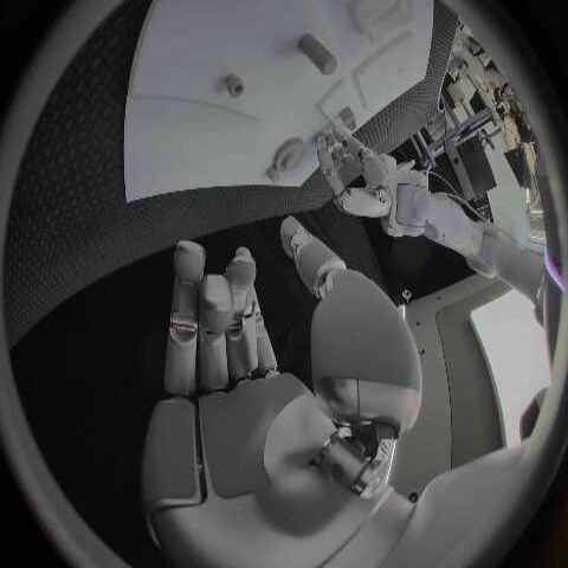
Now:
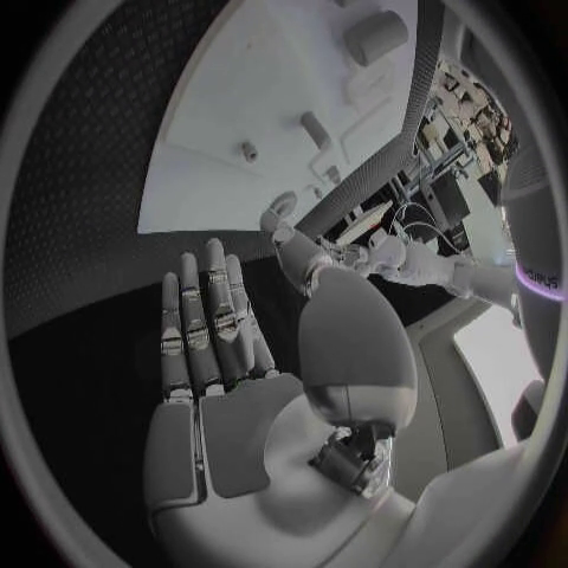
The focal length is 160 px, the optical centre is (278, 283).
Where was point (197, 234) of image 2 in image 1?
[193, 193]
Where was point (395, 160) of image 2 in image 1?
[419, 111]
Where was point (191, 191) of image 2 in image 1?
[175, 144]
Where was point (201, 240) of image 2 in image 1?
[200, 199]
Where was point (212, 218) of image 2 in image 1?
[206, 172]
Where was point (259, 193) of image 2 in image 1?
[259, 139]
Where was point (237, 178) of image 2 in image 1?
[228, 122]
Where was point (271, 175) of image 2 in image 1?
[271, 117]
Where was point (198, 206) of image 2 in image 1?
[187, 161]
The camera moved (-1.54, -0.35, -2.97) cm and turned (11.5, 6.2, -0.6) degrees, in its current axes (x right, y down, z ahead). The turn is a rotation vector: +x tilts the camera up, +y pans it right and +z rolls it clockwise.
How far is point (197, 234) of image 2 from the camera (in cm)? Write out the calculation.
Same point in image 1: (193, 193)
Lens distortion: too large to triangulate
Depth by eye ≈ 23.7 cm
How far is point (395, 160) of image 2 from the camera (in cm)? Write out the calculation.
Same point in image 1: (419, 111)
Lens distortion: too large to triangulate
Depth by eye ≈ 40.3 cm
